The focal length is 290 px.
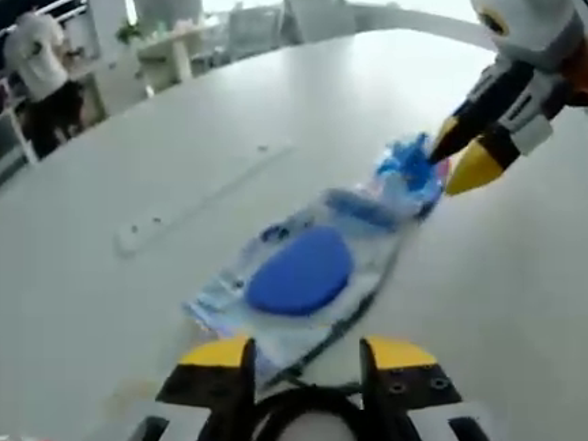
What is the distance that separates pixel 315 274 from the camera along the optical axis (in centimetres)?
25.9

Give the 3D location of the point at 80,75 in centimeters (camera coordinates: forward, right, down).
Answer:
(189.8, -201.1, -133.9)

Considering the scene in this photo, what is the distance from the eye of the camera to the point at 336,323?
0.221m

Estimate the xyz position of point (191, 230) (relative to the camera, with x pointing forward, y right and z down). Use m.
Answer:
(0.331, -0.123, 0.012)

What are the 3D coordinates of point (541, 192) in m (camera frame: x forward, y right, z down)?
(0.325, 0.381, -0.043)

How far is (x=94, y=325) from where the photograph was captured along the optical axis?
24.0 cm

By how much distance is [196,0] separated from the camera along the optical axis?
3.222 meters

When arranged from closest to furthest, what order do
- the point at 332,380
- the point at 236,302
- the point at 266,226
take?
the point at 332,380
the point at 236,302
the point at 266,226

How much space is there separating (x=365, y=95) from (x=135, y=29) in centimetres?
327.0

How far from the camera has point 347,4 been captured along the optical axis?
1.267 metres

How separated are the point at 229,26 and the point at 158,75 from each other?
165.7 cm

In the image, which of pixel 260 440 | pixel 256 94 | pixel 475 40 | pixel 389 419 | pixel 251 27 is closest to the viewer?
pixel 389 419

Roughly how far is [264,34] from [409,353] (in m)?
2.601

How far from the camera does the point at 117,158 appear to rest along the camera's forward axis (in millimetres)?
493

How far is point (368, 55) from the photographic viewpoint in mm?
887

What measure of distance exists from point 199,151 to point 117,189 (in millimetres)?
155

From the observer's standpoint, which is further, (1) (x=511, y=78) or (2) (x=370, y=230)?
(2) (x=370, y=230)

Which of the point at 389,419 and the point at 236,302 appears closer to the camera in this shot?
the point at 389,419

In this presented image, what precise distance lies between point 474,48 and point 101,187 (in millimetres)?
1819

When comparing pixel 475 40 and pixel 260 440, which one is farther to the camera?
pixel 475 40

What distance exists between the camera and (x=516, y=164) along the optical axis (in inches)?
14.97

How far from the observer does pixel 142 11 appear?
386.1 centimetres

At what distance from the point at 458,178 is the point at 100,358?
1.174ft
